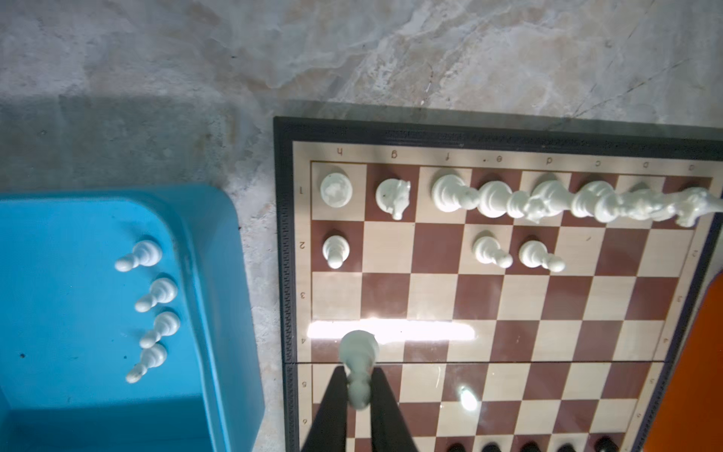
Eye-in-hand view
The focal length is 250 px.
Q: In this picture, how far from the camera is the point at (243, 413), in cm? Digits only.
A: 15.9
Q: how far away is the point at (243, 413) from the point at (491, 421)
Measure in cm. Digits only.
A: 18.0
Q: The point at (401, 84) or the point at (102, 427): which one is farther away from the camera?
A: point at (102, 427)
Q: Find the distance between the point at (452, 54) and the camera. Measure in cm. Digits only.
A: 14.8
